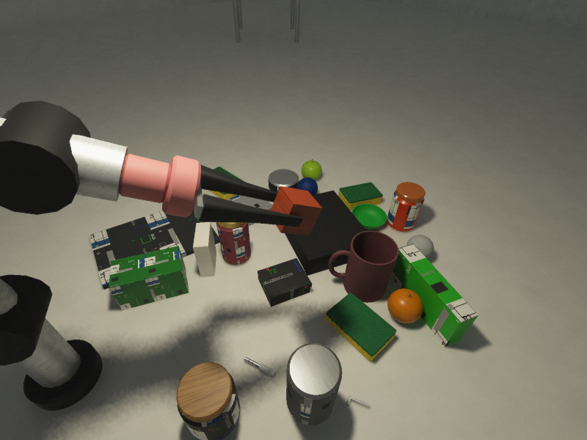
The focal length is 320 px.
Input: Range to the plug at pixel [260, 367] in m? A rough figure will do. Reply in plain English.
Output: 0.53m from the camera.
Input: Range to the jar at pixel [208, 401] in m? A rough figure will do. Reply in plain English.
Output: 0.41m from the camera.
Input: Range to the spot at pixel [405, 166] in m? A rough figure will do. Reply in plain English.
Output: 1.01m from the camera.
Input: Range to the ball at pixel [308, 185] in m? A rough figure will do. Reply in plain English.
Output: 0.84m from the camera.
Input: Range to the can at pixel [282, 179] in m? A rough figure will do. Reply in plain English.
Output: 0.88m from the camera.
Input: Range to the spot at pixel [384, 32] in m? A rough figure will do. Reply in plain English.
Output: 2.37m from the camera.
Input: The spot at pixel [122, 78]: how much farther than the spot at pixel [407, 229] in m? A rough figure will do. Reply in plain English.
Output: The gap is 0.76m.
